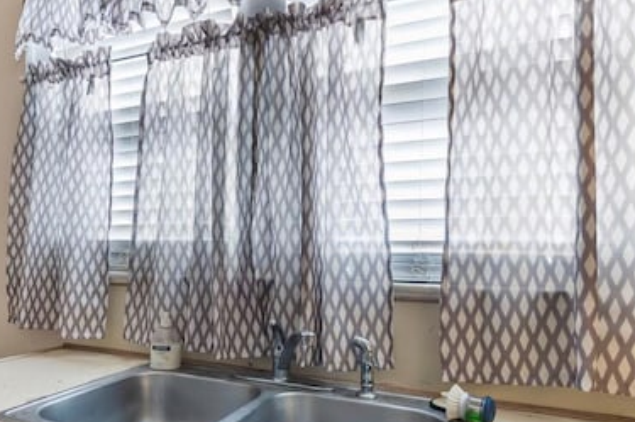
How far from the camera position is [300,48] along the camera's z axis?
128 cm

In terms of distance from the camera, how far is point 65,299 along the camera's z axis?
55.5 inches

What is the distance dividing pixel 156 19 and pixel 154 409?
1.22 m

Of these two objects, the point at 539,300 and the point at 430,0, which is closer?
the point at 539,300

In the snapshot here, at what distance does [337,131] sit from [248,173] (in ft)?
0.88

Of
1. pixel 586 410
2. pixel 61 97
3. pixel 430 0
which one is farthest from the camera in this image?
pixel 61 97

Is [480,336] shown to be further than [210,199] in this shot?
No

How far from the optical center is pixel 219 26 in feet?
4.54

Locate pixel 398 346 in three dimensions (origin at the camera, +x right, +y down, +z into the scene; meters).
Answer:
(0.20, 0.36, 1.19)

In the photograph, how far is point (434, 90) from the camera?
1.26m

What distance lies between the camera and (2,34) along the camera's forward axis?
5.72 feet

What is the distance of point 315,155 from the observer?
4.00 ft

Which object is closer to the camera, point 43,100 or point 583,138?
point 583,138

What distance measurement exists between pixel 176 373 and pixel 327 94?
0.88m

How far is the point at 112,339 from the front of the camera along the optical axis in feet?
4.77

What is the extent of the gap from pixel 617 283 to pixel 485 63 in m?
0.54

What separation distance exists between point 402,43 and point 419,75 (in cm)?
10

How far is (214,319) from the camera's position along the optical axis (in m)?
1.25

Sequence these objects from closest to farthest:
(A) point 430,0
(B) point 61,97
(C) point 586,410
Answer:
(C) point 586,410 → (A) point 430,0 → (B) point 61,97

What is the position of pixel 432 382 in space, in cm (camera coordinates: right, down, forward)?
(28, 43, 115)

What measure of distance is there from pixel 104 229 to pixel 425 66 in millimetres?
1079

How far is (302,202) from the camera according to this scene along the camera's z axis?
1214 mm

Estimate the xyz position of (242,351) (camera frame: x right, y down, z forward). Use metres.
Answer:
(-0.21, 0.39, 1.21)
